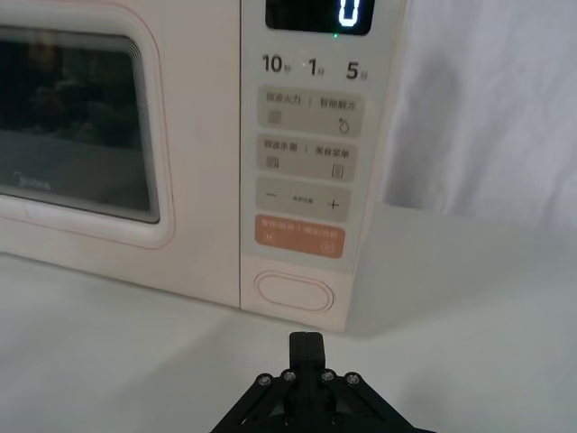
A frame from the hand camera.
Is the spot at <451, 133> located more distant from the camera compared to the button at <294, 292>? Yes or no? Yes
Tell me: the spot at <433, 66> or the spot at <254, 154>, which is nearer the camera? The spot at <254, 154>
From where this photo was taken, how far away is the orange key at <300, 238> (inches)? 9.0 in
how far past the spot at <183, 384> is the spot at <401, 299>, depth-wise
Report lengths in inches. 3.4 in
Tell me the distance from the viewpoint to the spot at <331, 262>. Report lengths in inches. 9.2 in
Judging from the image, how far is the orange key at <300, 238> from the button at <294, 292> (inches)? 1.8 in
